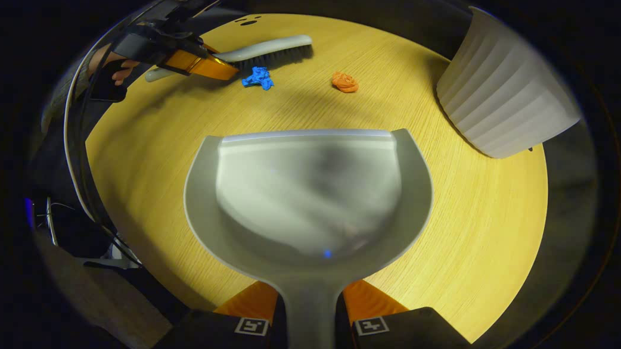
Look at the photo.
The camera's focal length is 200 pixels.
(1) Is point <386, 93> or is point <435, 199> the farther one from the camera?
Solution: Point <386, 93>.
(2) Ranking point <417, 117> and point <359, 146> by distance from the camera, which comes out farther?
Solution: Point <417, 117>.
(3) What's the z-distance of the dustpan near <309, 195> from the camera?
Solution: 17.6 cm.
(4) So how far away from us is point <217, 218> in this picture?
Solution: 15.8 cm.
(5) Please give distance of point <214, 185> from the dustpan near <309, 195>.
Solution: 9.7 cm.
(6) what is distance of point <337, 115> to the camera
Solution: 22.6 cm.
(7) the depth at point <214, 185>?
Solution: 17.5 cm.
